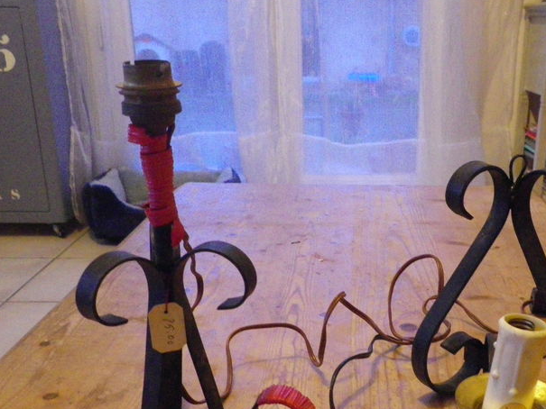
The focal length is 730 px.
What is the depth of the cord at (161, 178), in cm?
41.2
